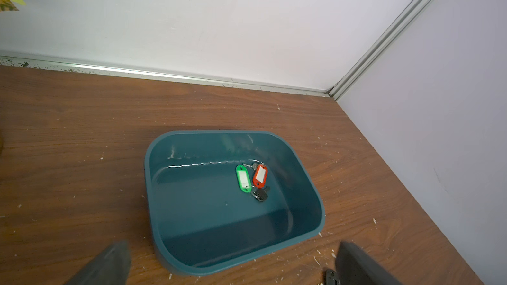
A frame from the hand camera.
Judging by the wrist camera, the tool tip reaches alignment with the teal storage box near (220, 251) by moving down.
To line up with the teal storage box, the gripper must shift left.
The fingertips would draw even with the teal storage box after a forward move of 0.122 metres.
The horizontal offset in the image from the tool tip to the green tag is 0.027 metres to the right.
